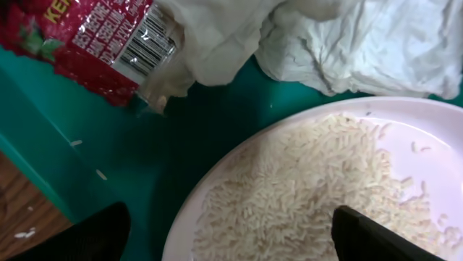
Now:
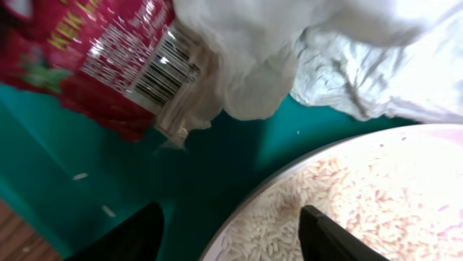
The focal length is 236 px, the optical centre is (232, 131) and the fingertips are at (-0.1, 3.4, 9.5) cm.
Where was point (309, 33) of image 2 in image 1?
[276, 14]
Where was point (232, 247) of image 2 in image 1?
[211, 210]
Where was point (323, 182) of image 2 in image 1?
[294, 152]
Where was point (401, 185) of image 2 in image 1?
[365, 157]
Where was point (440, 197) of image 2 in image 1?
[402, 169]
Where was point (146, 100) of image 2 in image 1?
[130, 71]
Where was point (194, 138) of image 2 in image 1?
[174, 107]
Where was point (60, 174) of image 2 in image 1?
[59, 140]
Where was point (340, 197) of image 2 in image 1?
[309, 167]
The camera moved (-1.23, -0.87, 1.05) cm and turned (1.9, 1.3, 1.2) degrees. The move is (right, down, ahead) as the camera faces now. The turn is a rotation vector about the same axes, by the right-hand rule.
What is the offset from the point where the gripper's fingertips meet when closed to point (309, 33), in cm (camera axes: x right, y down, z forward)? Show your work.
In image 1: (276, 14)
Lens distortion: small
Without the rotation = (276, 14) rotated by (-1.9, -1.3, -1.2) degrees = (268, 23)
Parallax in x = 268 - 309 = -41 px
Pixels from centre = 268 - 232 = 36 px
Depth = (focal length * move right - pixels from centre * move ahead) / parallax = (236 * (-1.23) - 36 * 1.05) / (-41) = (-290.28 - 37.8) / (-41) = -328.08 / (-41) = 8.0 cm
Right of the camera = (x - centre x) * depth / focal length = (309 - 232) * 8.0 / 236 = 2.6 cm
Down from the camera = (y - centre y) * depth / focal length = (33 - 131) * 8.0 / 236 = -3.3 cm
Offset = (right, down, depth) - fingertips = (2.6, -3.3, 8.0) - (-0.1, 3.4, 9.5) = (2.7, -6.7, -1.5) cm
Between the fingers? no
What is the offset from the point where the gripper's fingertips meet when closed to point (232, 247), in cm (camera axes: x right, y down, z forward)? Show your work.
In image 1: (211, 210)
Lens distortion: small
Without the rotation = (211, 210) rotated by (-1.9, -1.3, -1.2) degrees = (207, 219)
Parallax in y = 219 - 247 = -28 px
Pixels from centre = 219 - 131 = 88 px
Depth = (focal length * move down - pixels from centre * move ahead) / parallax = (236 * (-0.87) - 88 * 1.05) / (-28) = (-205.32 - 92.4) / (-28) = -297.72 / (-28) = 10.6 cm
Right of the camera = (x - centre x) * depth / focal length = (232 - 232) * 10.6 / 236 = 0.0 cm
Down from the camera = (y - centre y) * depth / focal length = (247 - 131) * 10.6 / 236 = 5.2 cm
Offset = (right, down, depth) - fingertips = (0.0, 5.2, 10.6) - (-0.1, 3.4, 9.5) = (0.1, 1.8, 1.1) cm
Between the fingers? no
